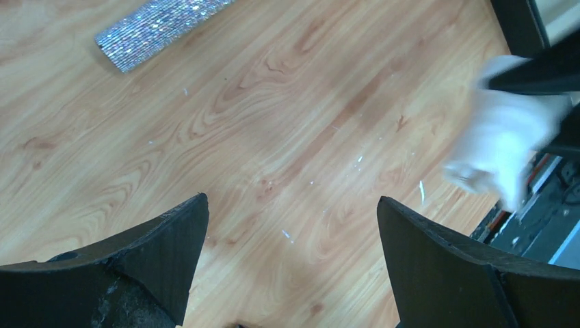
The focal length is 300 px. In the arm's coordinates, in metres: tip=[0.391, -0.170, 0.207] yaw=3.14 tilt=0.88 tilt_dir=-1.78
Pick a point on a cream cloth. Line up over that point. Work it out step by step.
Cream cloth: at (514, 121)
Spot straight below the gripper: (250, 176)
Error right in the image ≈ 0.143 m
Error up in the image ≈ 0.046 m
Image right, in the arm's axes = (cos(yaw), sin(yaw)) = (cos(3.14), sin(3.14)) = (-1.000, 0.002)
Image up, in the arm's axes = (-sin(yaw), cos(yaw)) = (-0.002, -1.000)
Move = error right × image right + error up × image up = 0.143 × (-1.000, 0.002) + 0.046 × (-0.002, -1.000) = (-0.143, -0.046) m
New position = tip + move = (0.391, -0.170) + (-0.143, -0.046) = (0.248, -0.216) m
Length of the move = √((-0.143)² + (-0.046)²) = 0.150 m
Lined up already (within 0.02 m)? 0.150 ≥ 0.02, so no
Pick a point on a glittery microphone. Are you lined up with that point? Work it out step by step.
Glittery microphone: at (139, 35)
Spot straight below the gripper: (250, 176)
Error right in the image ≈ -0.106 m
Error up in the image ≈ 0.130 m
Image right, in the arm's axes = (cos(yaw), sin(yaw)) = (cos(3.14), sin(3.14)) = (-1.000, 0.002)
Image up, in the arm's axes = (-sin(yaw), cos(yaw)) = (-0.002, -1.000)
Move = error right × image right + error up × image up = -0.106 × (-1.000, 0.002) + 0.130 × (-0.002, -1.000) = (0.106, -0.130) m
New position = tip + move = (0.391, -0.170) + (0.106, -0.130) = (0.497, -0.300) m
Length of the move = √(0.106² + (-0.130)²) = 0.168 m
Lined up (within 0.02 m)? 0.168 ≥ 0.02, so no
